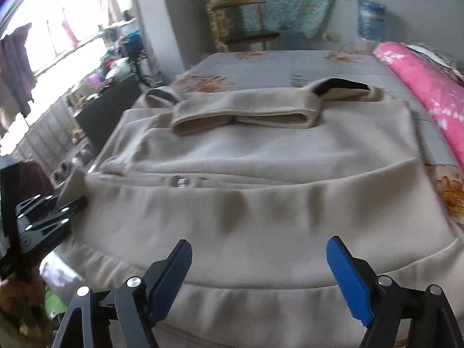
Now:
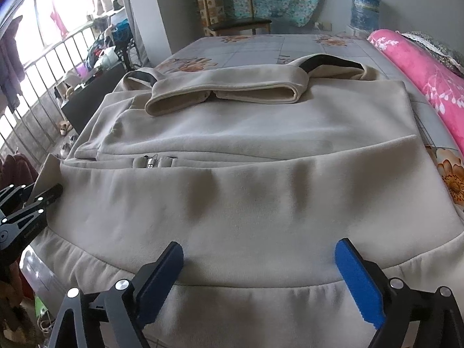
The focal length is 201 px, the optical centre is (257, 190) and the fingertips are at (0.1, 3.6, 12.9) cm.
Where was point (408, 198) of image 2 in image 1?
[407, 213]
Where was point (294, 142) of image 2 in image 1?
[309, 166]
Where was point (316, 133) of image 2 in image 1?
[329, 158]
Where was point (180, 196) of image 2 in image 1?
[212, 213]
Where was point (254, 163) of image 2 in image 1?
[276, 186]
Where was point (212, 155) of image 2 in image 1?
[239, 178]
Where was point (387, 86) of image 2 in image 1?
[392, 106]
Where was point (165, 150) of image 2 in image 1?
[195, 171]
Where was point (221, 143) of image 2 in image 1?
[246, 167]
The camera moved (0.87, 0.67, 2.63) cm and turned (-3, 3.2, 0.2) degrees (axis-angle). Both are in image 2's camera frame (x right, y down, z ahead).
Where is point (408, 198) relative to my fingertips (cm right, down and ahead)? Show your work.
Same point in image 1: (407, 213)
Lens distortion: too large to triangulate
Depth by eye ≈ 11.8 cm
Right of the camera ≈ 11.3 cm
Down from the camera ≈ 0.6 cm
From the fingertips = (right, down, depth) - fingertips = (11.3, 0.6, 11.8) - (0.1, 3.6, 12.9) = (11.2, -3.0, -1.1) cm
Between the fingers? no
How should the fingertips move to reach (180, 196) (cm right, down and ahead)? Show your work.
Same point in image 1: (212, 213)
Lens distortion: too large to triangulate
Depth by eye ≈ 13.7 cm
Right of the camera ≈ -5.5 cm
Down from the camera ≈ 0.5 cm
From the fingertips = (right, down, depth) - fingertips = (-5.5, 0.5, 13.7) - (0.1, 3.6, 12.9) = (-5.6, -3.1, 0.8) cm
Between the fingers? no
